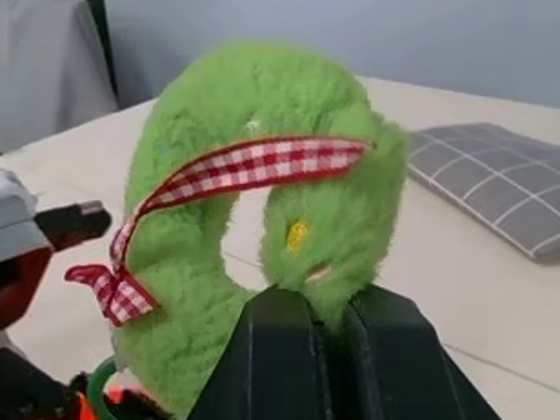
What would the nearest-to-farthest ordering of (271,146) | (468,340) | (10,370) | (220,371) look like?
(220,371) < (271,146) < (10,370) < (468,340)

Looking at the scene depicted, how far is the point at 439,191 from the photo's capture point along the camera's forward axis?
53.9 centimetres

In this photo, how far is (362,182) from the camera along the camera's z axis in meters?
0.10

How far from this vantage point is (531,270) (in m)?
0.44

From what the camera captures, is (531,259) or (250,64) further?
(531,259)

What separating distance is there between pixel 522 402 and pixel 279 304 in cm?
29.2

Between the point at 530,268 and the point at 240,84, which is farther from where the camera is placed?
the point at 530,268

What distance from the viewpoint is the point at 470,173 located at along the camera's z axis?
53.2 centimetres

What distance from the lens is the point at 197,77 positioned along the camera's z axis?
119 mm

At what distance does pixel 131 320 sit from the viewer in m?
0.11

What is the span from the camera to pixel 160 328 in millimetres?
110

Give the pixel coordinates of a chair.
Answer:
(11,66)

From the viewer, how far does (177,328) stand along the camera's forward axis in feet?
0.36

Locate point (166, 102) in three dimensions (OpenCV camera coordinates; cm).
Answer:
(-1.9, -1.8, 12.1)

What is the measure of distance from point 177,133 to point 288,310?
0.140ft

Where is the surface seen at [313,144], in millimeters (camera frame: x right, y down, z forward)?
(4, -9, 98)

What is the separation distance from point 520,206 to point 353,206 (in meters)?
0.41

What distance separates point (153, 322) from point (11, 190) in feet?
0.32
